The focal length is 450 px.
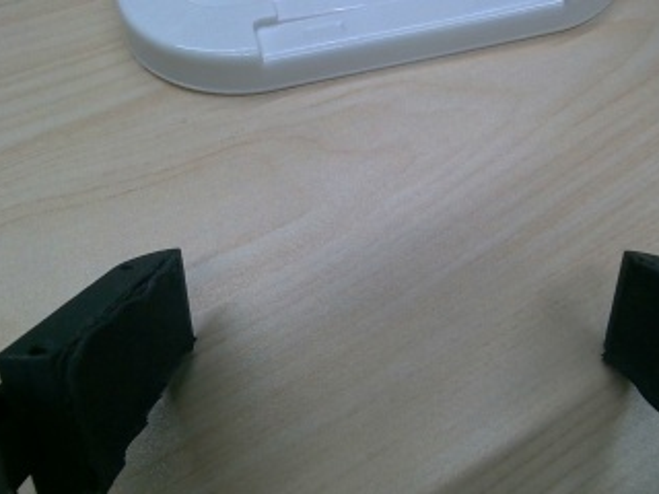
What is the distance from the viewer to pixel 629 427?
8.7cm

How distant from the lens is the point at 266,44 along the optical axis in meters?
0.128

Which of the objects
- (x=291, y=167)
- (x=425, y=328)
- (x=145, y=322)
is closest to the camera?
(x=145, y=322)

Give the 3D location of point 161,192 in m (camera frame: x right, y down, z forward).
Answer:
(-0.044, -0.014, 0.120)

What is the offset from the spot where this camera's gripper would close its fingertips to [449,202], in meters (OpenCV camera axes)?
(0.014, -0.019, 0.001)

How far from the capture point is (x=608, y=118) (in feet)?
0.403

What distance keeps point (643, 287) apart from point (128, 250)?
0.364 ft

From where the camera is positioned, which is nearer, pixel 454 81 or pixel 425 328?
pixel 425 328

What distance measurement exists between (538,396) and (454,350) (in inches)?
0.77

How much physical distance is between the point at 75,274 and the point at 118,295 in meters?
0.049

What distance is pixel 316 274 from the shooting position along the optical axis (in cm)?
10.7

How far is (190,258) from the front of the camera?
0.111 metres

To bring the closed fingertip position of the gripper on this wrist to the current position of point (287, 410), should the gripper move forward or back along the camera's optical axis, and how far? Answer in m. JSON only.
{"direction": "back", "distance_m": 0.019}

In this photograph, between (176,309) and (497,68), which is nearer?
(176,309)

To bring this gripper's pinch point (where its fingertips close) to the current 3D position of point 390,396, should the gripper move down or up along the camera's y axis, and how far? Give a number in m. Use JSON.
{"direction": "down", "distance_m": 0.024}

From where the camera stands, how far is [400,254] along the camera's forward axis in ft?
0.353

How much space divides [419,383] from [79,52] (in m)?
0.144

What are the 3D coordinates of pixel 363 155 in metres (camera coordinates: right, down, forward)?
(0.009, -0.025, 0.121)

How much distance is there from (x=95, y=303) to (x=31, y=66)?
0.376 ft

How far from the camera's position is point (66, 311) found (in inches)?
2.66

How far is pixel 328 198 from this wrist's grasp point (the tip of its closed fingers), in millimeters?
27

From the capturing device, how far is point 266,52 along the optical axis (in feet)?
0.414

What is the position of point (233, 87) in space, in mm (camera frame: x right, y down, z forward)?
(-28, -46, 132)

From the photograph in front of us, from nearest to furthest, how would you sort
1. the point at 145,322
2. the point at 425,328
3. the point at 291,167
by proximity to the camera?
the point at 145,322 < the point at 425,328 < the point at 291,167

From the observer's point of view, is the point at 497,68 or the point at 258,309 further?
the point at 497,68

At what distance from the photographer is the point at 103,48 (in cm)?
14.7
